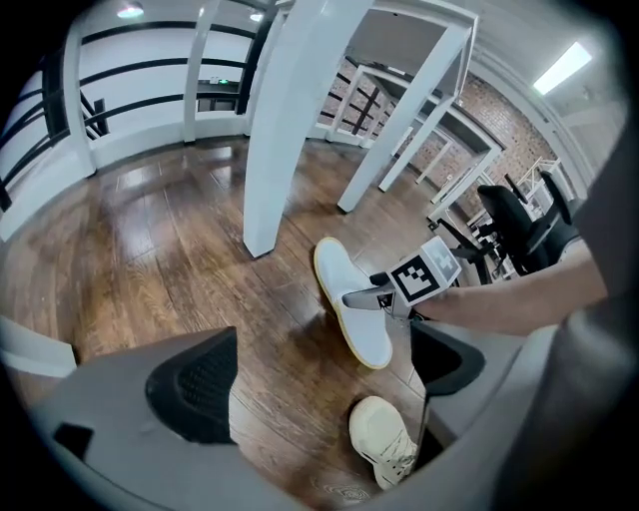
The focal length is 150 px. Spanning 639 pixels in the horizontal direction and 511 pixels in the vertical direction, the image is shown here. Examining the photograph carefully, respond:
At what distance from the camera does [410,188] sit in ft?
4.550

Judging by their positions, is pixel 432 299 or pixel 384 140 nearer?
pixel 432 299

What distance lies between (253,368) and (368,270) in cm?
36.3

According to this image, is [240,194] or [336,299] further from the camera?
[240,194]

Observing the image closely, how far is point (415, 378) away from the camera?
0.911 feet

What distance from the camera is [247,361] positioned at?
7.82 inches

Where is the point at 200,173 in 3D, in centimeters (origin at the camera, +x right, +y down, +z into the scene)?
(-40.4, -26.5, 38.9)

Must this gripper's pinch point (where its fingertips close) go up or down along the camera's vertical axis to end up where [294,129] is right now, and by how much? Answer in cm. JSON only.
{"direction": "up", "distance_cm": 18.8}

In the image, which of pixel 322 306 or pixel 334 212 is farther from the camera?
pixel 334 212

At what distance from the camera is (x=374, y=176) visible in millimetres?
446

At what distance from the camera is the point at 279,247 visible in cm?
35.1

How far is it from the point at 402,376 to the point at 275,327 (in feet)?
1.054

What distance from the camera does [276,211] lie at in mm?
231

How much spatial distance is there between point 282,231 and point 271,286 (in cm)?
15.6

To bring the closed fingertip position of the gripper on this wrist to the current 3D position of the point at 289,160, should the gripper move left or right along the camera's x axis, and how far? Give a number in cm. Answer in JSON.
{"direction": "left", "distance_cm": 4.7}

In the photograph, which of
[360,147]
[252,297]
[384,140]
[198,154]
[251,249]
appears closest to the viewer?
[252,297]

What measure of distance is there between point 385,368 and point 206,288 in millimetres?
407

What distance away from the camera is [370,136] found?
5.730ft

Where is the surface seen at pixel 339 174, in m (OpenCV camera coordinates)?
(0.103, -0.432, 0.773)

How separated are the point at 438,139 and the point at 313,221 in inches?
134.54

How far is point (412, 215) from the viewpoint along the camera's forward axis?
88.0 cm

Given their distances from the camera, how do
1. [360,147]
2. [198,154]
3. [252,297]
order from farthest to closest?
[360,147] > [198,154] > [252,297]

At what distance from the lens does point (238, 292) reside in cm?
25.7

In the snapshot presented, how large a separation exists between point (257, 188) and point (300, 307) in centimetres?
22.8

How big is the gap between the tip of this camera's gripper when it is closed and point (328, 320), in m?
0.205

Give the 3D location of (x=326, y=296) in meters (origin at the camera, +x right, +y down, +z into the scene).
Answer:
(0.013, 0.098, 0.325)

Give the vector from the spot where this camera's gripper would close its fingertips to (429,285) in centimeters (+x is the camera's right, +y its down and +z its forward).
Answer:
(12.2, -1.3, 4.7)
